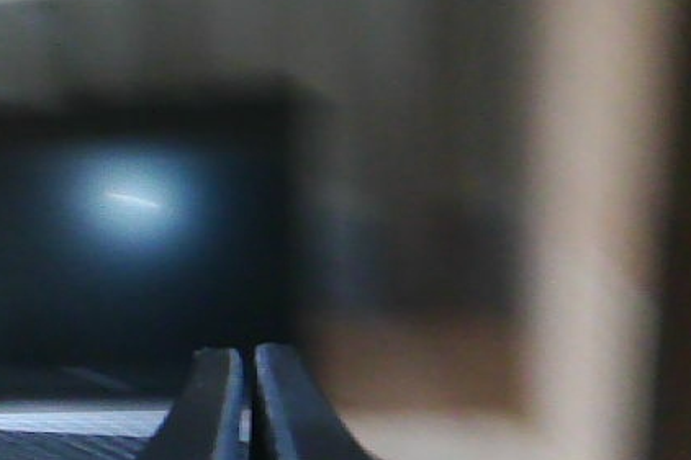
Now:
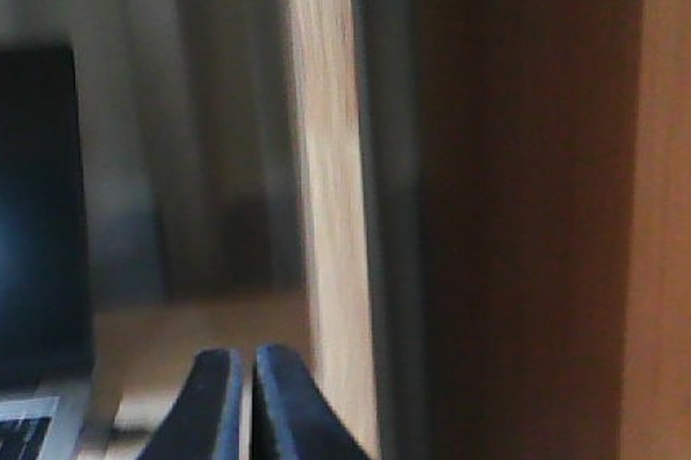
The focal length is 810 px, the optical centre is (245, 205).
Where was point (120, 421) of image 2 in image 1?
hidden
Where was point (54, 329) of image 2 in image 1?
[261, 338]
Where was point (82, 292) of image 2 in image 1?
[286, 303]
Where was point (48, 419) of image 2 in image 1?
hidden
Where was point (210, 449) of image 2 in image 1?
on the gripper
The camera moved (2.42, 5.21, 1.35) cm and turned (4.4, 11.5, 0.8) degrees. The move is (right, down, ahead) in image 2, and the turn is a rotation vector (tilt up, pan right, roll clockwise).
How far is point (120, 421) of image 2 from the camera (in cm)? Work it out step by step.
In image 1: hidden, so can't triangulate
Depth by eye ≈ 48.4 cm
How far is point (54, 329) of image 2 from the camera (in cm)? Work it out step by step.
In image 1: (261, 338)
Lens distortion: small
Corrected for the turn = (261, 338) rotated by (-4.4, -11.5, -0.8) degrees = (98, 407)
Disparity in y = 407 - 329 = 78 px
Pixels from centre = 407 - 205 = 202 px
Depth = (focal length * move down - pixels from centre * move ahead) / disparity = (810 * 5.21 - 202 * 1.35) / 78 = (4220.1 - 272.7) / 78 = 3947.4 / 78 = 50.6 cm
